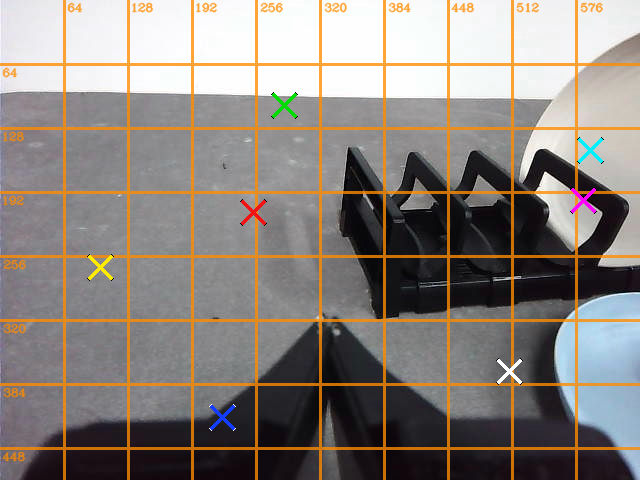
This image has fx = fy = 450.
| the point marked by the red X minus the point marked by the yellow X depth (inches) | 3.3 |
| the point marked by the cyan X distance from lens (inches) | 15.7 |
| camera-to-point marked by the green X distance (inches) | 27.4 |
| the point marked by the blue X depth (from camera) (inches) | 3.0 |
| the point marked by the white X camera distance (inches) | 11.1 |
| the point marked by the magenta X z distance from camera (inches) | 15.1 |
